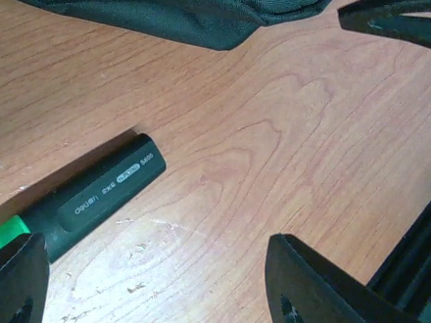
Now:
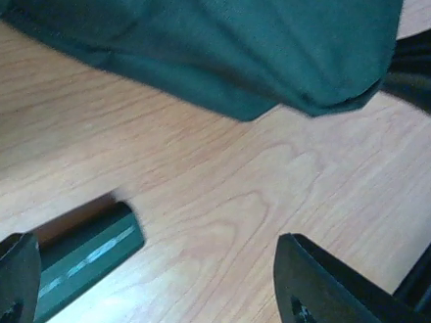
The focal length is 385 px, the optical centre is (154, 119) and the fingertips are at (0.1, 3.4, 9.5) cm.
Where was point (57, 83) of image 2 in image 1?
[72, 43]
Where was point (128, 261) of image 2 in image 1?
[155, 184]
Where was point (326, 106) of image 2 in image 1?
[279, 13]
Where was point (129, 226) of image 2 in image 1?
[150, 152]
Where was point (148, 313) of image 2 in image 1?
[178, 230]
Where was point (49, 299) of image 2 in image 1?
[88, 214]
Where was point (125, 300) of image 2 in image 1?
[157, 218]
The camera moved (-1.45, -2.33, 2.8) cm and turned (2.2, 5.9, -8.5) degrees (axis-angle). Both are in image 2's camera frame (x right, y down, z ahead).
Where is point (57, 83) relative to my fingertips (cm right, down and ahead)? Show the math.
Same point in image 1: (72, 43)
Lens distortion: small
Without the rotation = (72, 43) rotated by (-2.2, -5.9, 8.5) degrees = (42, 42)
Parallax in y = 42 - 83 = -41 px
Pixels from centre = 42 - 119 = -77 px
Depth = (focal length * move down - pixels from centre * move ahead) / parallax = (385 * (-2.33) - (-77) * 2.8) / (-41) = (-897.05 - (-215.6)) / (-41) = -681.45 / (-41) = 16.6 cm
Right of the camera = (x - centre x) * depth / focal length = (57 - 154) * 16.6 / 385 = -4.2 cm
Down from the camera = (y - centre y) * depth / focal length = (83 - 119) * 16.6 / 385 = -1.6 cm
From the fingertips = (right, down, depth) - fingertips = (-4.2, -1.6, 16.6) - (0.1, 3.4, 9.5) = (-4.3, -5.0, 7.1) cm
Between the fingers? no
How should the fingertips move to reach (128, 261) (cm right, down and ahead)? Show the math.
Same point in image 1: (155, 184)
Lens distortion: small
Without the rotation = (155, 184) rotated by (-2.2, -5.9, 8.5) degrees = (104, 196)
Parallax in y = 196 - 261 = -65 px
Pixels from centre = 196 - 119 = 77 px
Depth = (focal length * move down - pixels from centre * move ahead) / parallax = (385 * (-2.33) - 77 * 2.8) / (-65) = (-897.05 - 215.6) / (-65) = -1112.65 / (-65) = 17.1 cm
Right of the camera = (x - centre x) * depth / focal length = (128 - 154) * 17.1 / 385 = -1.2 cm
Down from the camera = (y - centre y) * depth / focal length = (261 - 119) * 17.1 / 385 = 6.3 cm
From the fingertips = (right, down, depth) - fingertips = (-1.2, 6.3, 17.1) - (0.1, 3.4, 9.5) = (-1.3, 2.9, 7.6) cm
Between the fingers? no
